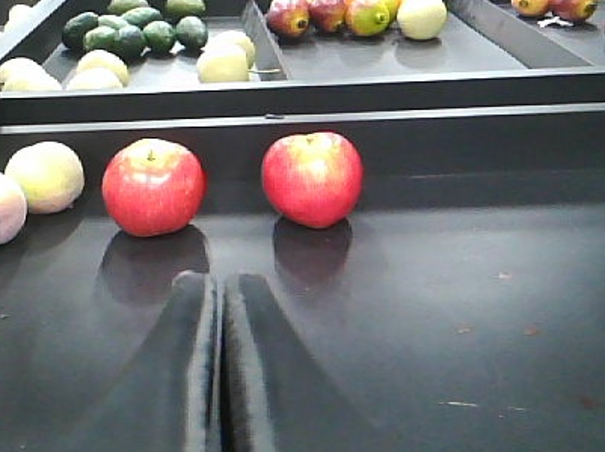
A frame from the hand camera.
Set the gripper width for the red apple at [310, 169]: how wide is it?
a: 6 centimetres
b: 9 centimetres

b: 9 centimetres

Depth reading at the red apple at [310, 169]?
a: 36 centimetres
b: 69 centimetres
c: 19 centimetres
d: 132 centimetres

b: 69 centimetres

